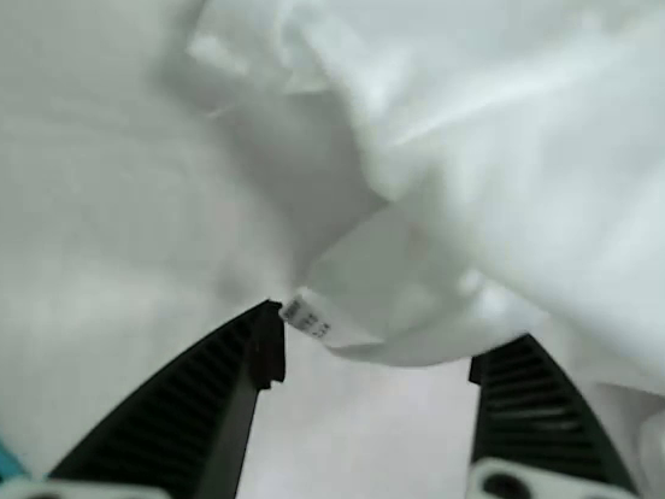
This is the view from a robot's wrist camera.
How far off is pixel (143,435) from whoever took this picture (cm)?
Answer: about 9cm
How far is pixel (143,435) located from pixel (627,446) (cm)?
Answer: about 13cm
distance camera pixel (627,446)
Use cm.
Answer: about 15cm
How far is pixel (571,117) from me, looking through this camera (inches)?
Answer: about 5in
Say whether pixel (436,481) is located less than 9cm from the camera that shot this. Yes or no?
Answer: no
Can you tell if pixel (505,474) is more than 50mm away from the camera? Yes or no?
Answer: yes
